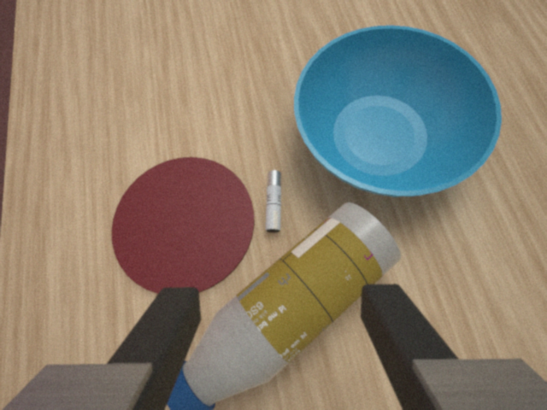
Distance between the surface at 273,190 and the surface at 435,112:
0.135 m
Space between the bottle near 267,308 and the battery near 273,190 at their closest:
0.021 m
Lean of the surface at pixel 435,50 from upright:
19 deg
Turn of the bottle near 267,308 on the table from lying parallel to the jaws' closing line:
39 deg
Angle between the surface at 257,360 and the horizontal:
29 deg
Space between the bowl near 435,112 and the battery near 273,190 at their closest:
0.029 m
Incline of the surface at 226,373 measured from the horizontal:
27 deg
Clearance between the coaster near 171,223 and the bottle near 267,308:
0.022 m
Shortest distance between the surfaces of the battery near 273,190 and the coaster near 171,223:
0.008 m
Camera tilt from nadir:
20 deg
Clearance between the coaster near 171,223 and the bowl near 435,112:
0.055 m
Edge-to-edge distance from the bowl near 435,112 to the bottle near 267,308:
0.010 m
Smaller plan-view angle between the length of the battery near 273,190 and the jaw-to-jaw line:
88 deg
